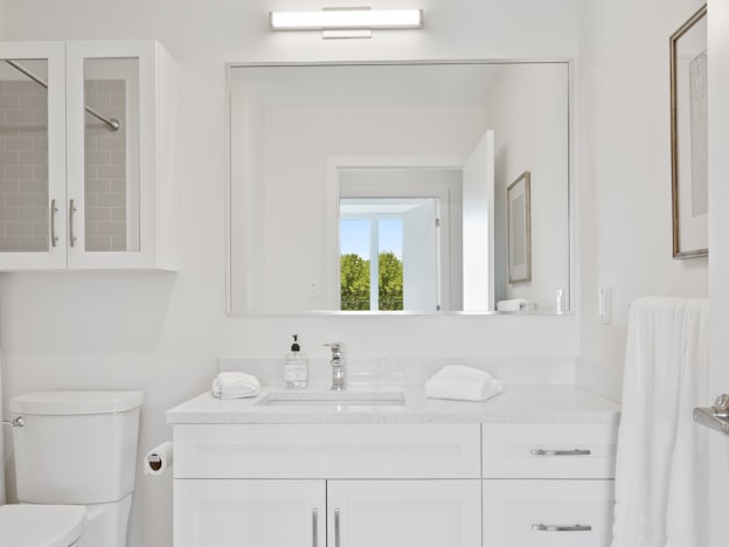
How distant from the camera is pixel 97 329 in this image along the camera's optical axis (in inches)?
95.4

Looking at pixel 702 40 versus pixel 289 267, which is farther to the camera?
pixel 289 267

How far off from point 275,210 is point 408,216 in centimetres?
49

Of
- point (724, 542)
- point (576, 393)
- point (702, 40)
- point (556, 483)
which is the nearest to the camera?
point (724, 542)

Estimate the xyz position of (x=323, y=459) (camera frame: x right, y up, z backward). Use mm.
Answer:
(-114, -516, -1777)

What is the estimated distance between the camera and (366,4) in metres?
2.47

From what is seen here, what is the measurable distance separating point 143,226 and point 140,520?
3.56ft

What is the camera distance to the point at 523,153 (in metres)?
2.37

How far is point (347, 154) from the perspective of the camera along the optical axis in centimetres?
243

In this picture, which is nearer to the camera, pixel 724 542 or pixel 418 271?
pixel 724 542

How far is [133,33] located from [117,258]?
0.87m

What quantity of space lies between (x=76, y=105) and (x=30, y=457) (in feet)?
3.85

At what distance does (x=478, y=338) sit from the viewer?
2403 mm

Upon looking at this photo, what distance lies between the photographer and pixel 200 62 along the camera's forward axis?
2.47 metres

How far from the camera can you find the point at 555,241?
236 centimetres

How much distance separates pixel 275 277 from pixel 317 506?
0.92m

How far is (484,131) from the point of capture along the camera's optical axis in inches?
95.0

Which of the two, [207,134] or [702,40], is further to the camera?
[207,134]

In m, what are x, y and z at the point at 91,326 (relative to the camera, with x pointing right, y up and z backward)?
(-1.01, -0.20, -2.42)

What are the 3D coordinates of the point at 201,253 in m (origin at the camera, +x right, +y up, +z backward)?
(-0.60, 0.07, -2.43)

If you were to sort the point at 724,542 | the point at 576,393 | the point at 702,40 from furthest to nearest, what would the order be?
1. the point at 576,393
2. the point at 702,40
3. the point at 724,542

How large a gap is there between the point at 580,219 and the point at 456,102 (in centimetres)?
62

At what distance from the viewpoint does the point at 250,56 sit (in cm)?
247
